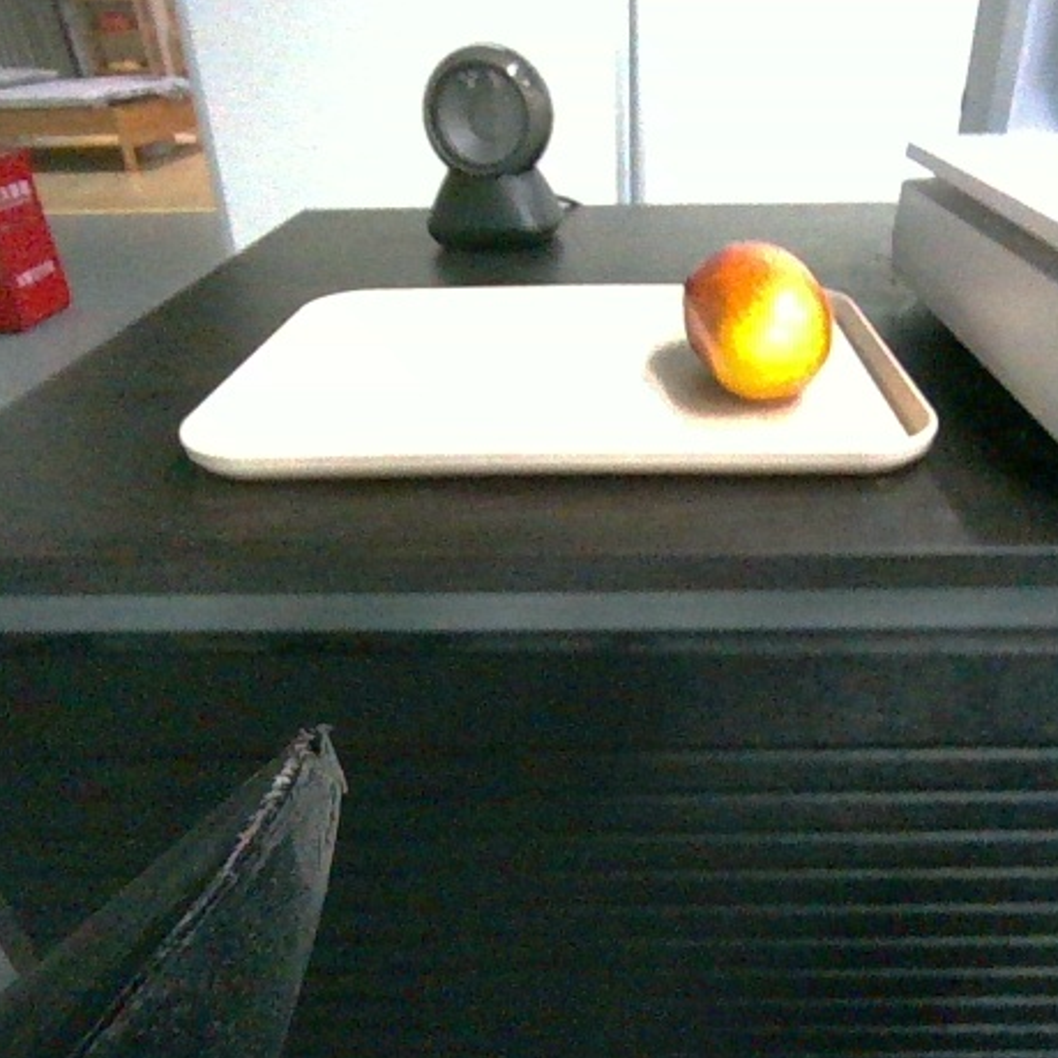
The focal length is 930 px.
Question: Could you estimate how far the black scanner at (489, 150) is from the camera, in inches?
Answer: 26.4 in, roughly.

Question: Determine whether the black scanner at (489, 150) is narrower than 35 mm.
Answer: No.

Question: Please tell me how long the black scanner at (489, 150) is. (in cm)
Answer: Looks like 13.8 cm.

